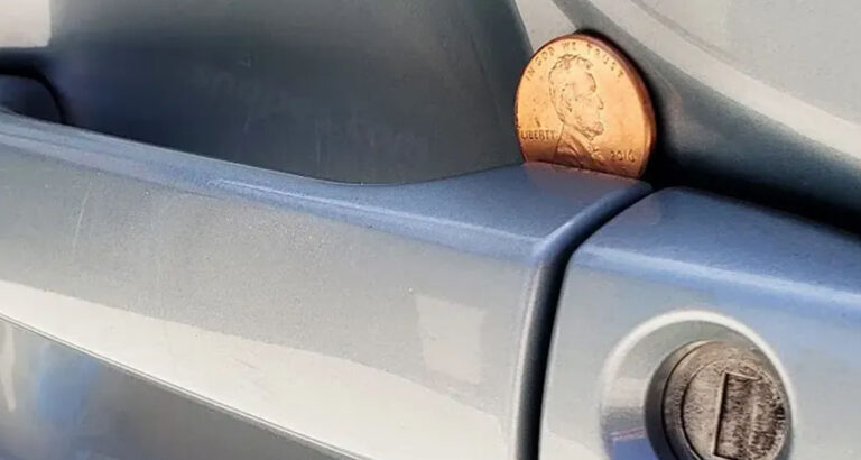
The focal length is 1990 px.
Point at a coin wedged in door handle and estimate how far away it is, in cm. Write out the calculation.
Location: (584, 108)
Endpoints: (530, 60), (646, 163)
Apparent span = sqrt((646 - 530)^2 + (163 - 60)^2) = 155 px
True span: about 1.9 cm
Depth = focal length * true span / apparent span = 1990 * 1.9 / 155 = 24.4 cm
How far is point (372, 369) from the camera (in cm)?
23.5
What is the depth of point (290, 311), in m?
0.24
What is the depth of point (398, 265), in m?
0.23
